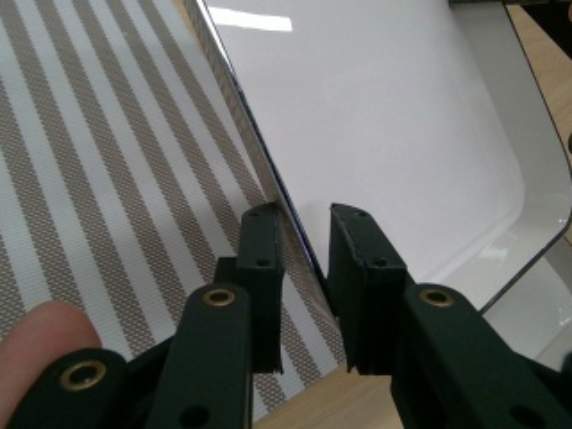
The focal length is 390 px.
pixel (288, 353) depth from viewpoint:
7.9 inches
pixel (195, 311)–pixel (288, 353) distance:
5.8 inches
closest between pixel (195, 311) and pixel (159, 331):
Pixel (195, 311)
